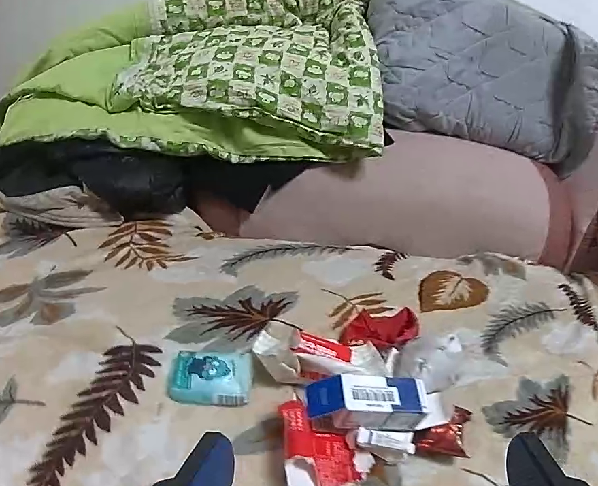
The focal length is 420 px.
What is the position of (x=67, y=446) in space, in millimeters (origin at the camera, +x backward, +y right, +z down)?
(-274, -198, 150)

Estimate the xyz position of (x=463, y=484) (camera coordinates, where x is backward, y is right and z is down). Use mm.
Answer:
(-295, 139, 206)

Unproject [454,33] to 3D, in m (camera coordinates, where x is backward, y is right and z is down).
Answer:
(-0.736, 0.288, -0.443)

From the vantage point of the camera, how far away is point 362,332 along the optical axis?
1.511 ft

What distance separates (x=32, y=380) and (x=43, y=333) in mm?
75

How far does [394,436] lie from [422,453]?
1.61 inches

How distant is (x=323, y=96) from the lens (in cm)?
65.8

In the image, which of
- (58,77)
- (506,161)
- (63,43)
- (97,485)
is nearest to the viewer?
(97,485)

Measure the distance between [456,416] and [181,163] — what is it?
54.7 centimetres

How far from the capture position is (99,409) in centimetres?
31.7

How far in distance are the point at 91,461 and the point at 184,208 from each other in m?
0.483

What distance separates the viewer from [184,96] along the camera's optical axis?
0.626 m

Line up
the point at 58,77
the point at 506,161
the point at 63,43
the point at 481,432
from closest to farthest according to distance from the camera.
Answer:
the point at 481,432
the point at 58,77
the point at 63,43
the point at 506,161

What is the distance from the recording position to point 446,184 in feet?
2.461

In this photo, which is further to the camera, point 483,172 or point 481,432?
point 483,172

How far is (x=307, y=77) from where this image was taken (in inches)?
26.14

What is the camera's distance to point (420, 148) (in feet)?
2.531

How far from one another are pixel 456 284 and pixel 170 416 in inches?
19.32

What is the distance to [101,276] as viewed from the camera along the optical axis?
0.510 meters

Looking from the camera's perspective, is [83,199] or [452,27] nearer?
[83,199]

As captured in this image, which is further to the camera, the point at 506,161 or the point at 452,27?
the point at 506,161

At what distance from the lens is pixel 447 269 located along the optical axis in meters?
0.690

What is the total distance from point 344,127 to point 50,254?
485 mm
